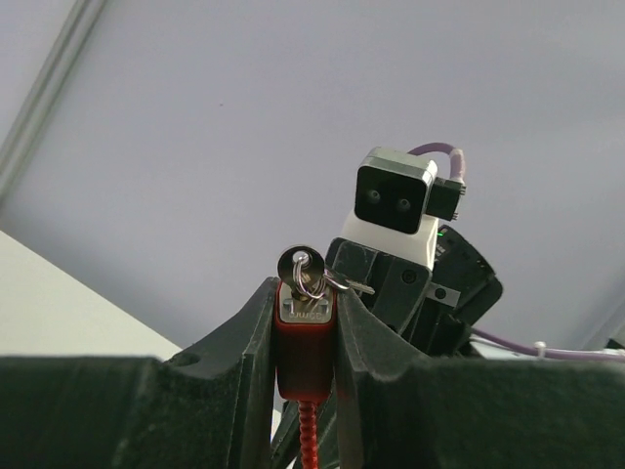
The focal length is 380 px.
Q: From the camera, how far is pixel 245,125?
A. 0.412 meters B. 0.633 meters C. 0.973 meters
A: B
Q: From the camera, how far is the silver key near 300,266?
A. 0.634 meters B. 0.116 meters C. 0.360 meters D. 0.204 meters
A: B
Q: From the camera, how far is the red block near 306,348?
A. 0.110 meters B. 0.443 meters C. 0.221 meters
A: A
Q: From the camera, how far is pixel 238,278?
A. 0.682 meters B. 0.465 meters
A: A
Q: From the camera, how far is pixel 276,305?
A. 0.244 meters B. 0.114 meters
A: B
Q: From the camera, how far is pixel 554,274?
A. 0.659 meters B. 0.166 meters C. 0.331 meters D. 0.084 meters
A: A
